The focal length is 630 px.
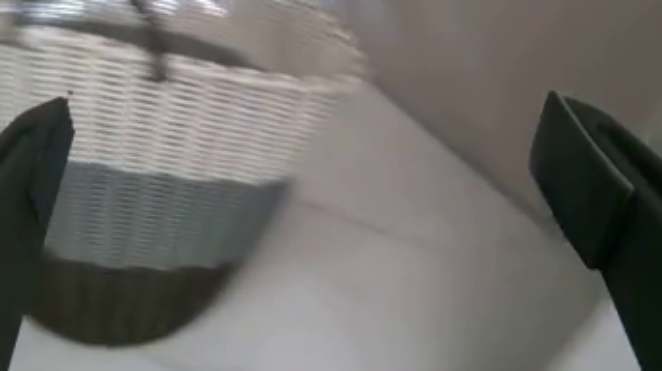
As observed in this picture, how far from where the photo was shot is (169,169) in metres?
0.631

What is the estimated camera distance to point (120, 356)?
822 millimetres

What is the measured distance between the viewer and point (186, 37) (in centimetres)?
85.4

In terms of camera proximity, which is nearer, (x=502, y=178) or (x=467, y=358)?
(x=467, y=358)

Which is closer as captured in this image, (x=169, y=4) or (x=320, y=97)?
(x=320, y=97)

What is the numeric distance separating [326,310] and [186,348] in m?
0.220

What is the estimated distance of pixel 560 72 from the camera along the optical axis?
3.773 feet

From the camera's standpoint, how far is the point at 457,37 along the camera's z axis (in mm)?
1290

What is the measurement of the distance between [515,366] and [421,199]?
0.338 metres

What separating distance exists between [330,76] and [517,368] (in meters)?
0.563

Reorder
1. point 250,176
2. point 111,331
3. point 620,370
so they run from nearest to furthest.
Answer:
point 620,370
point 250,176
point 111,331

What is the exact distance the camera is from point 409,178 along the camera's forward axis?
49.03 inches

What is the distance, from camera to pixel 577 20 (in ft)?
3.636

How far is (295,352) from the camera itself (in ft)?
2.954

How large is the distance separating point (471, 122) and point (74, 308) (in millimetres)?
857

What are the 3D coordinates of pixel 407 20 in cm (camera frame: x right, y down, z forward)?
(16.4, -36.8, 138.2)

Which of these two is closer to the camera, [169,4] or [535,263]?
[169,4]

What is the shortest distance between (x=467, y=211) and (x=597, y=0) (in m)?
0.431

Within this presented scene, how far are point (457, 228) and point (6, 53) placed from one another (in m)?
0.853

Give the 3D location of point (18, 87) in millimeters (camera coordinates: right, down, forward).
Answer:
(-297, -92, 556)

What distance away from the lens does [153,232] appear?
0.690 meters

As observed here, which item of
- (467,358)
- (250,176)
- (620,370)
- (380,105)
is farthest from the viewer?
(380,105)

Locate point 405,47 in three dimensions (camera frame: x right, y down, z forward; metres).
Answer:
(0.160, -0.311, 1.400)
